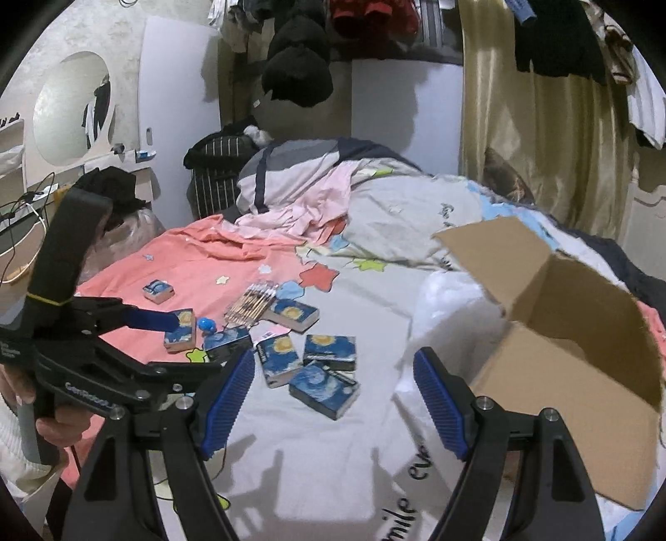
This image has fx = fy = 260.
Now find how far the point at (138, 398) is from the striped laundry basket at (212, 179). Reply in plain English.
The Euclidean distance from the striped laundry basket at (212, 179) to the point at (138, 398) measures 1.099m.
Would you say the point at (138, 398) is behind the striped laundry basket at (212, 179), depth-wise, from the camera's view? Yes or no?
No.
Please determine whether the point at (467, 177) is closer to the camera than the point at (154, 462). Yes or no?
No.
I want to know how far the point at (295, 135) is from the camera. Reply in plain English.
From the viewpoint of this photo, the point at (295, 135) is 1.370m away.
How far back from the lens is the point at (336, 384)? Reply in plain English.
The range from the camera to the point at (336, 384) is 0.250m.
Would the point at (282, 241) be farther from the viewpoint than the point at (386, 279)? Yes or no?
Yes.
